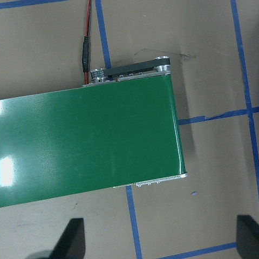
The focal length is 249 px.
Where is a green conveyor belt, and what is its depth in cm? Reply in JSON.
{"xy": [69, 146], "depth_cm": 36.1}
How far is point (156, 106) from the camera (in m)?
0.370
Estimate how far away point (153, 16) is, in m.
0.431
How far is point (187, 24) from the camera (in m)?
0.437
